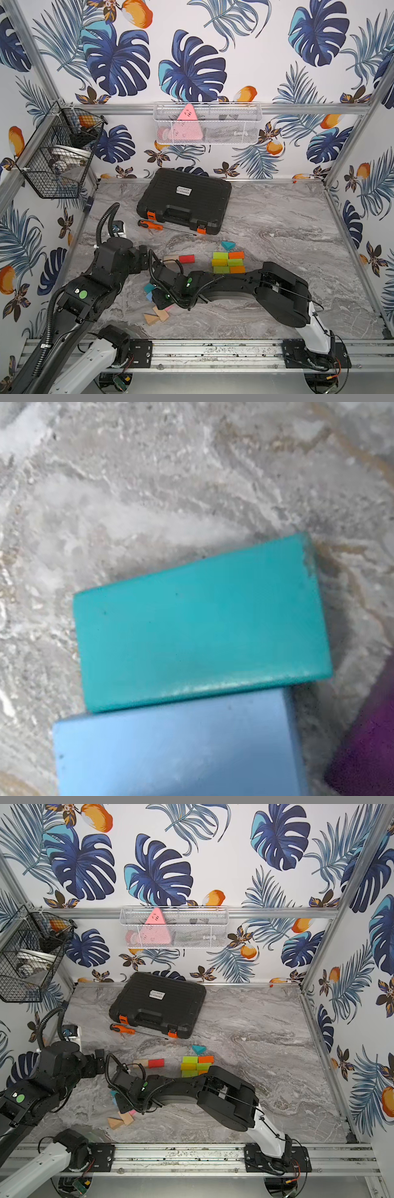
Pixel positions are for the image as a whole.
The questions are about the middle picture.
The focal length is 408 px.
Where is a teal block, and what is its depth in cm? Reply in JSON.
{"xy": [199, 633], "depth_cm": 9.0}
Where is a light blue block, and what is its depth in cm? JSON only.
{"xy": [179, 771], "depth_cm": 9.1}
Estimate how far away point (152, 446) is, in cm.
11.4
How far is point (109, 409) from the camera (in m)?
0.118
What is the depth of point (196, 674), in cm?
9.0
